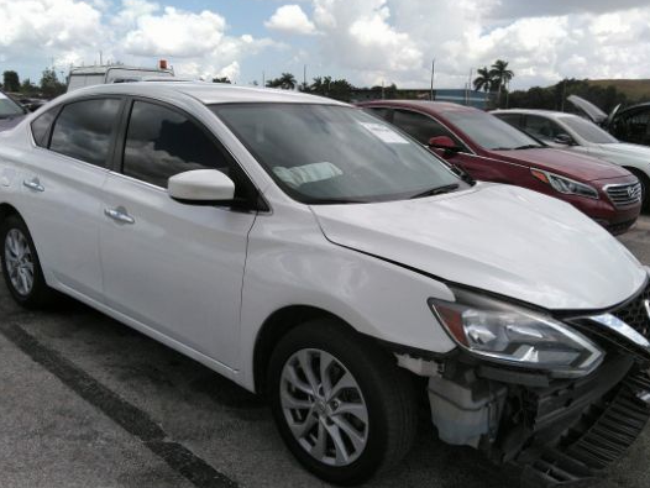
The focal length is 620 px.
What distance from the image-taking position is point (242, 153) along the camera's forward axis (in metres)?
2.86

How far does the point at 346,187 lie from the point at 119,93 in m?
1.67

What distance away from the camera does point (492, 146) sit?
703cm

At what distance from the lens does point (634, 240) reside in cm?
762

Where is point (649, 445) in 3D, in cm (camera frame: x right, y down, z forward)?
(158, 98, 296)

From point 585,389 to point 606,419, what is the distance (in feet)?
0.98

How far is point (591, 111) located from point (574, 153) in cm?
486

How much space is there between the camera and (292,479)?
2624 millimetres

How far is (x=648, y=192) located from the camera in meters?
9.32

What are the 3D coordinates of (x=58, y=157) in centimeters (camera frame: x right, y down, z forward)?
(-171, -55, 401)

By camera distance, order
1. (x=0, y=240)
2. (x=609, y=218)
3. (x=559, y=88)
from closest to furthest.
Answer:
(x=0, y=240), (x=609, y=218), (x=559, y=88)

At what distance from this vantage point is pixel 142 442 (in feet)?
9.45

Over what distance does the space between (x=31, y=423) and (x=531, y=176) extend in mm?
5270

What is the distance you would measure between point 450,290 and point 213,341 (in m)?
1.28

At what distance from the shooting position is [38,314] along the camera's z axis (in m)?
4.48

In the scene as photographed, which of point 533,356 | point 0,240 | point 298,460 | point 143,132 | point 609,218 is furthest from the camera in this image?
point 609,218

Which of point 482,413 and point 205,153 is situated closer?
point 482,413

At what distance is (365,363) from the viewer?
230cm

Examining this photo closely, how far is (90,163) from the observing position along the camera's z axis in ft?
12.2

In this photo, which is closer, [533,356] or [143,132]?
[533,356]

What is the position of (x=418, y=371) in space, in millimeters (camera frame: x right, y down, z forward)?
(333, 455, 2193)

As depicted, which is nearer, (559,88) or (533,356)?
(533,356)

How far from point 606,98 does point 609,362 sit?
142 feet
